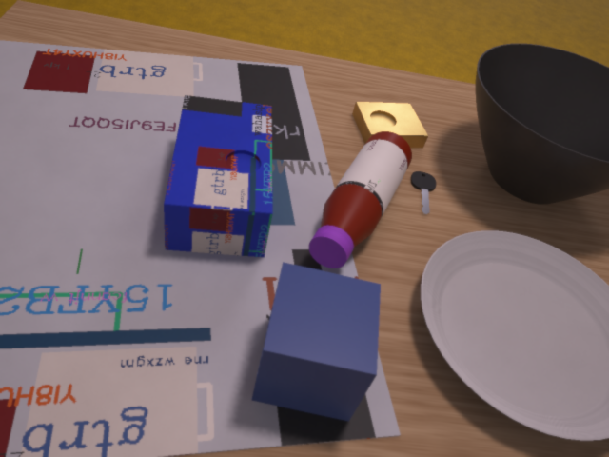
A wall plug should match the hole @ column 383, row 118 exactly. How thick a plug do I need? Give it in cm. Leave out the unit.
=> 2.7
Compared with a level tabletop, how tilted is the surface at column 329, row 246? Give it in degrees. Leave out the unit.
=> 90
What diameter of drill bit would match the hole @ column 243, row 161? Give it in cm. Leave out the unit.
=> 2.7
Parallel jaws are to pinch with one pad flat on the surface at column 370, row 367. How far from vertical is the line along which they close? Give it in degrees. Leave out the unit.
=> 2
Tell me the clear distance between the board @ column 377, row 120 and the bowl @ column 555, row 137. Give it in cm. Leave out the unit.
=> 4.8
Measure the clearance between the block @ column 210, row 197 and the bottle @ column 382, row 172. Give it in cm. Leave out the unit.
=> 3.0
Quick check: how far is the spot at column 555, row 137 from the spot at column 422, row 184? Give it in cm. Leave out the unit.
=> 17.0
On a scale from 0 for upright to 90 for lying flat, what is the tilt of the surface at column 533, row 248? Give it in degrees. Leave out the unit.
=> 50
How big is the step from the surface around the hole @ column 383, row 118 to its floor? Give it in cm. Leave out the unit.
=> 0.4
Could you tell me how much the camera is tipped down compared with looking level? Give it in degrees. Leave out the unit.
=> 46
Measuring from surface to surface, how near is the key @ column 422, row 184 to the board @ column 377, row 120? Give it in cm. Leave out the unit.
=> 3.8
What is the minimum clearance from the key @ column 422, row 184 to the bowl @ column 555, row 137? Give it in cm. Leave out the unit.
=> 5.3
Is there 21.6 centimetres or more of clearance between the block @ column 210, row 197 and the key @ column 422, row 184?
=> no
